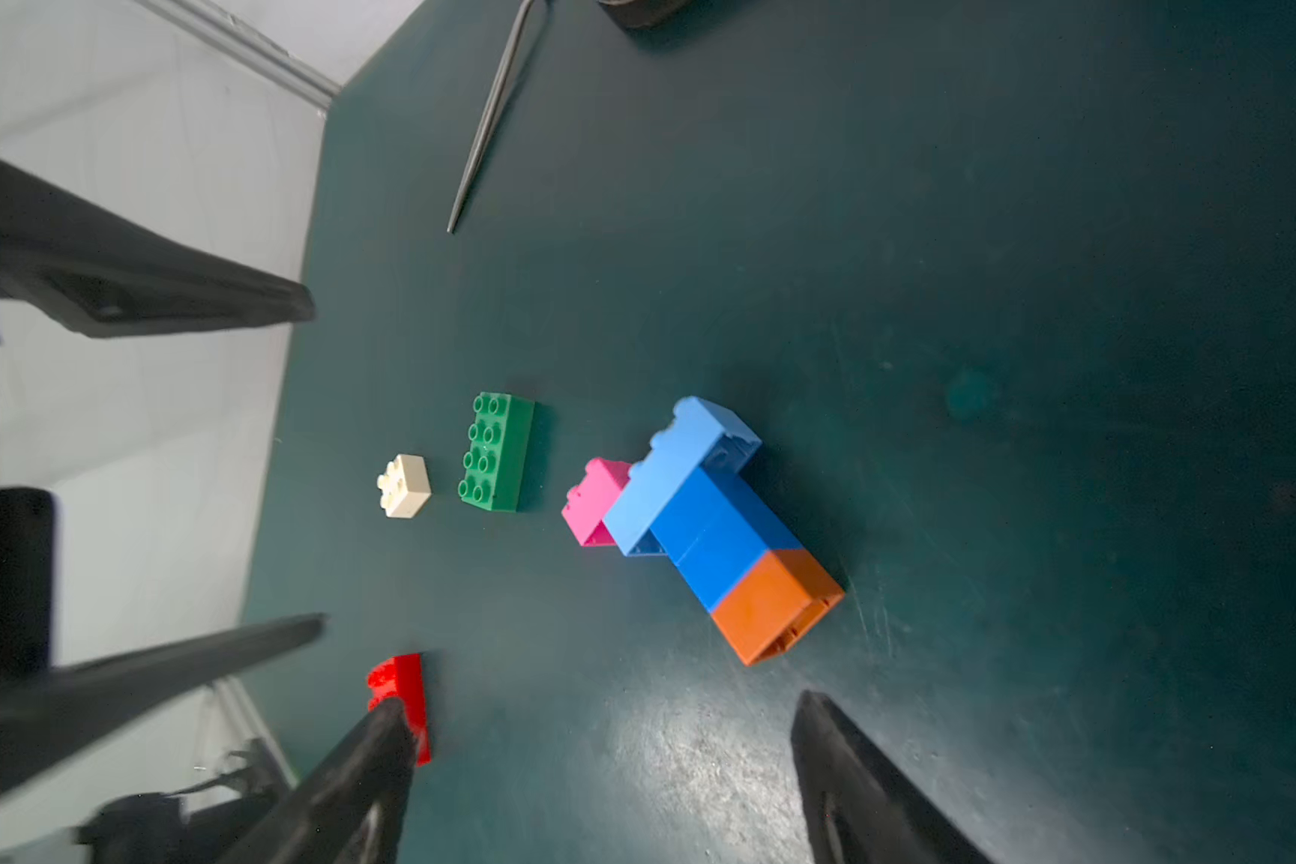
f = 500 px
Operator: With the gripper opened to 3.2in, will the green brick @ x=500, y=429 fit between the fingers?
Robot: yes
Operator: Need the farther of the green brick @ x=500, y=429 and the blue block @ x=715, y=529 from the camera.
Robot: the green brick
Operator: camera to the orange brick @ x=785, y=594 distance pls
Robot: ~6.2in
